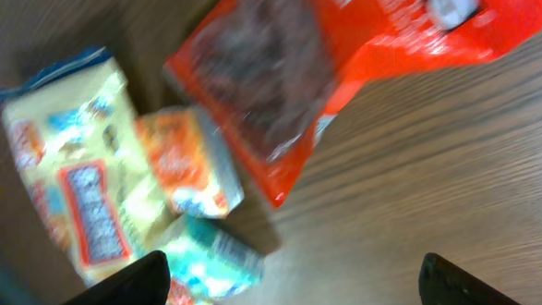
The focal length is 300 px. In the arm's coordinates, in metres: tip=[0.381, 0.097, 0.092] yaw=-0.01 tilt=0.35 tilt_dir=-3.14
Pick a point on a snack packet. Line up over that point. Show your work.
Snack packet: at (183, 144)
Going straight down, the gripper lands at: (351, 150)
Gap right in the picture ≈ -0.101 m
Gap up in the picture ≈ 0.000 m
Picture right, in the arm's axes = (cos(yaw), sin(yaw)) = (cos(-0.01), sin(-0.01)) = (1.000, -0.010)
Picture up, in the arm's axes = (-sin(yaw), cos(yaw)) = (0.010, 1.000)
Move = gap right × picture right + gap up × picture up = -0.101 × (1.000, -0.010) + 0.000 × (0.010, 1.000) = (-0.101, 0.001) m
Goal = tip + move = (0.381, 0.097) + (-0.101, 0.001) = (0.280, 0.098) m
Distance to move = √((-0.101)² + 0.001²) = 0.101 m
Lined up before the move (within 0.02 m)? 0.101 ≥ 0.02, so no
